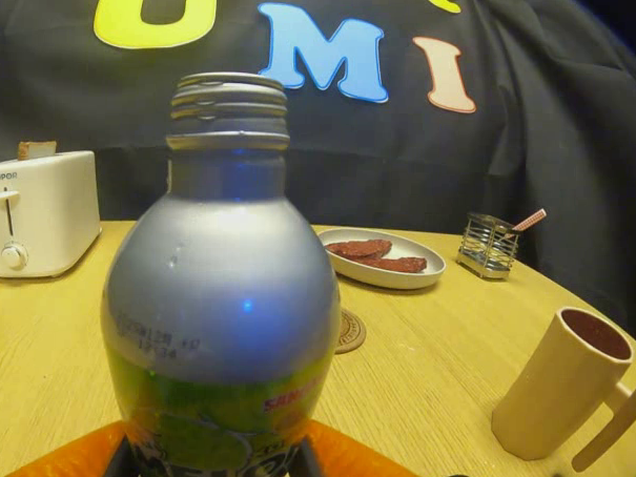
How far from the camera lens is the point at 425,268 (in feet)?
1.592

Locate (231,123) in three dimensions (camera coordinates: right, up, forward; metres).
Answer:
(-0.018, 0.031, 0.074)

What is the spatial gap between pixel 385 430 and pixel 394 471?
0.122 meters

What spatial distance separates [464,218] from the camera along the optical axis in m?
1.035

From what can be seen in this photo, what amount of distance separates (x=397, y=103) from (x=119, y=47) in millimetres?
674

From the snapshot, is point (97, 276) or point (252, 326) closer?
point (252, 326)

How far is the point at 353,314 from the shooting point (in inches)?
13.44

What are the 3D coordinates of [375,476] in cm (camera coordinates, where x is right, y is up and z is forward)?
(2.6, -8.5, 8.6)

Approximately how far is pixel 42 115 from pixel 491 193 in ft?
4.138

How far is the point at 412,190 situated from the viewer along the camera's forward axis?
36.14 inches

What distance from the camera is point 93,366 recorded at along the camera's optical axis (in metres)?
0.195

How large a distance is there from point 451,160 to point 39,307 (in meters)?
1.037

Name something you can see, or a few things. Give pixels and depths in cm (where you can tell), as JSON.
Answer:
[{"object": "small wire rack", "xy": [488, 245]}, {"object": "silver bottle", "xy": [219, 305], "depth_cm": 6.6}, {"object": "white toaster", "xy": [36, 213], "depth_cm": 27.2}, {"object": "beige cup", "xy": [559, 385]}, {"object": "small round brown coaster", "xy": [350, 330], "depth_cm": 31.1}, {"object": "white plate", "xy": [383, 275], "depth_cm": 40.6}]

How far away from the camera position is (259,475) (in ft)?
0.284

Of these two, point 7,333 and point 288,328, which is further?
point 7,333

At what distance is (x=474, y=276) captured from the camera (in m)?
0.526

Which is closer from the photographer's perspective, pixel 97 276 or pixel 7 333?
pixel 7 333

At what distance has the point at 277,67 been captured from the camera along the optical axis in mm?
696
